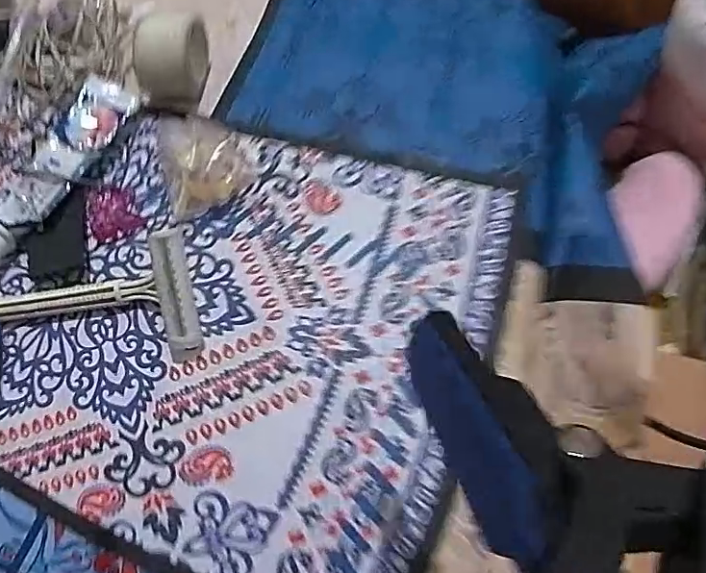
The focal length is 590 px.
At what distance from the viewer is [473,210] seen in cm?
22.4

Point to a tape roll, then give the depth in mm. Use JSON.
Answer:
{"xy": [171, 55], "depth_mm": 225}

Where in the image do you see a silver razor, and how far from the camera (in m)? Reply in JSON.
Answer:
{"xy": [123, 295], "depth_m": 0.208}

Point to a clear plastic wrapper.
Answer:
(210, 165)

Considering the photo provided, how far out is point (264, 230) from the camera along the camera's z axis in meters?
0.223

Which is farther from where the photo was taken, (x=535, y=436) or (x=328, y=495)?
(x=328, y=495)

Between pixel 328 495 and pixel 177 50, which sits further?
pixel 177 50

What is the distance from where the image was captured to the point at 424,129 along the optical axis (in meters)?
0.240

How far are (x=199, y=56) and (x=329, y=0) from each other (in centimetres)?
7.9

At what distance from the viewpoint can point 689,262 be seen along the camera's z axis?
30.6cm

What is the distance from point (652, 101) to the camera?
30.2 cm

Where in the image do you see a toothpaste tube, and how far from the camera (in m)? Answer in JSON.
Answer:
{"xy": [51, 185], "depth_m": 0.219}

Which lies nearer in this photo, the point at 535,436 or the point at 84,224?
the point at 535,436

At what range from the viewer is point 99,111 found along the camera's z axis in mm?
236

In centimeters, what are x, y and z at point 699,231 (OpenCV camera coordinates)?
(20.8, -2.0, 30.8)

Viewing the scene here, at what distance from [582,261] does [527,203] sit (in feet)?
0.130

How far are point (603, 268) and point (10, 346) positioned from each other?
243 millimetres

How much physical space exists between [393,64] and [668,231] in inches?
6.85

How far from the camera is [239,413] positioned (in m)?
0.195

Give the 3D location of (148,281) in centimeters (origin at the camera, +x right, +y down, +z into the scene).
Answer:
(-7.4, -0.1, 20.9)

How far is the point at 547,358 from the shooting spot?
0.233 m
